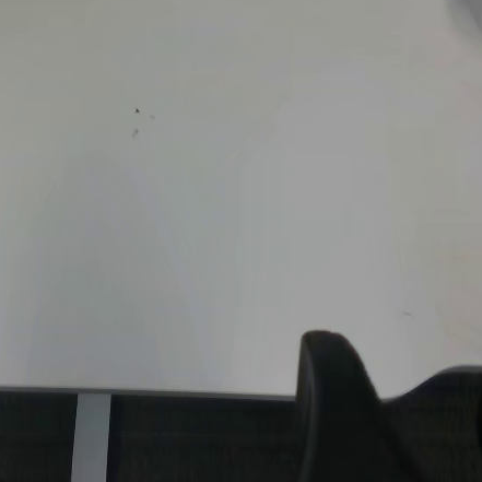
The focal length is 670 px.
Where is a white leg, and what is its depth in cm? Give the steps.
Location: (91, 446)
Edge pixels: (74, 437), (107, 439)
Size in pixels = √((107 − 74)² + (439 − 437)²) = 33 px
Real size ≈ 5.9 cm
Distance from the camera = focal length × real size ÷ size in pixels = 670 × 5.9 ÷ 33 = 119.8 cm
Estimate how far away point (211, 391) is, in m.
0.469
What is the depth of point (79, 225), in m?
0.526
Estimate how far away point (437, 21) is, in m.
0.611
